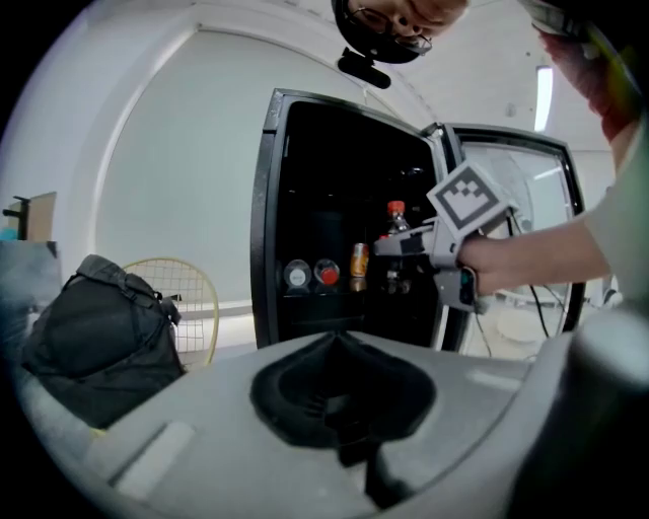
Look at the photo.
The distance from the camera to the point at (x=207, y=337) is 20 in.
By my estimate, the point at (x=237, y=325) is 25 in from the camera.
The point at (x=290, y=268) lies at a distance from the open fridge near (x=267, y=223) of about 5 in.
The distance between the lens and the point at (x=290, y=268) is 12 in.
distance from the point at (x=207, y=337) to the point at (x=316, y=321) is roughly 19 in
